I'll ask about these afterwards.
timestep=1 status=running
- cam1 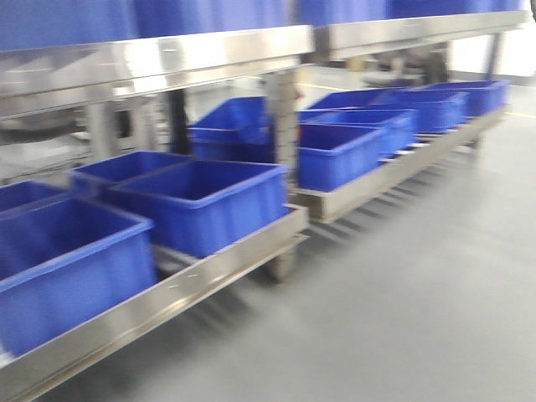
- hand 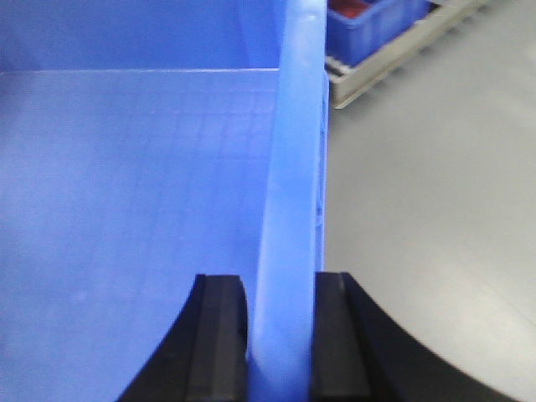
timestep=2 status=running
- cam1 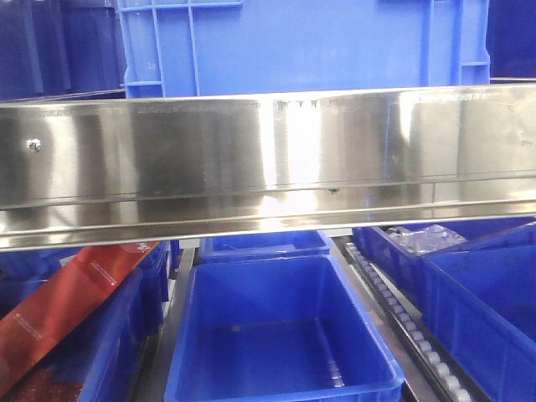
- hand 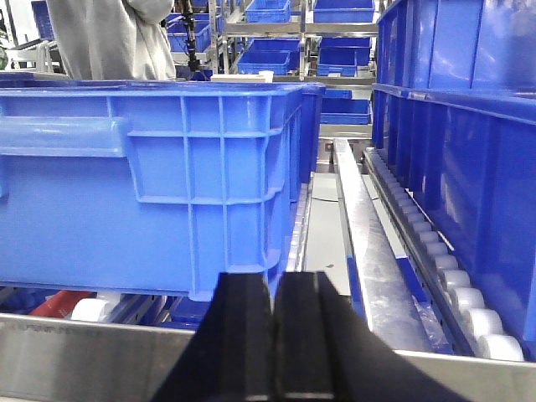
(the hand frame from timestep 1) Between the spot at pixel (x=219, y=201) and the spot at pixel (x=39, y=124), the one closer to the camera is the spot at pixel (x=219, y=201).
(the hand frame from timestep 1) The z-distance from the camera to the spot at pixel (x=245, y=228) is 0.351 m.
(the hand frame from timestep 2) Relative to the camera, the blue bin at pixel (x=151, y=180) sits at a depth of 0.301 m.
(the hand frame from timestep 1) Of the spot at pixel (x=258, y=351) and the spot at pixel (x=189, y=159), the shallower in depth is the spot at pixel (x=258, y=351).
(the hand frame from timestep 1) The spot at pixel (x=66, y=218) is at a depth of 0.301 m.
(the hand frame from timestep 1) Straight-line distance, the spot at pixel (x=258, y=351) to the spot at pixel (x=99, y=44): 0.322 m.
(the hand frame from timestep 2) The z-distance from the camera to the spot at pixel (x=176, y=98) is 0.280 m.
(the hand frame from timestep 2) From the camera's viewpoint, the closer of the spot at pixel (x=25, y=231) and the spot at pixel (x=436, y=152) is the spot at pixel (x=25, y=231).
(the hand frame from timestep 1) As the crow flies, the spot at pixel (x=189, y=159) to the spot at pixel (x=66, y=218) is 0.098 m.
